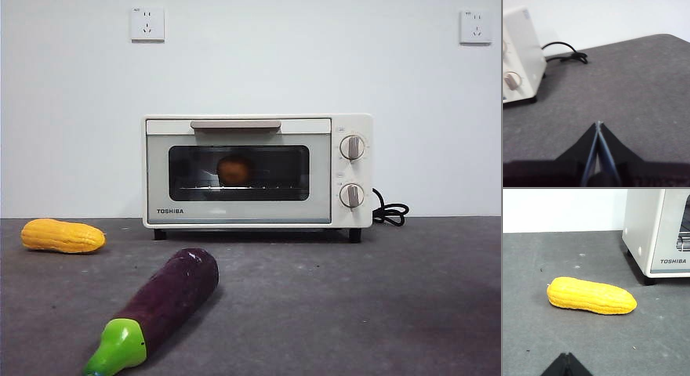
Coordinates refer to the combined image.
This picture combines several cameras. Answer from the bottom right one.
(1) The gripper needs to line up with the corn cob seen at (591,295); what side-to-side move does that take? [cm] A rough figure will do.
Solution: right by 4 centimeters
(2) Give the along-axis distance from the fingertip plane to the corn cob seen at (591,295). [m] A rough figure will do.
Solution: roughly 0.23 meters
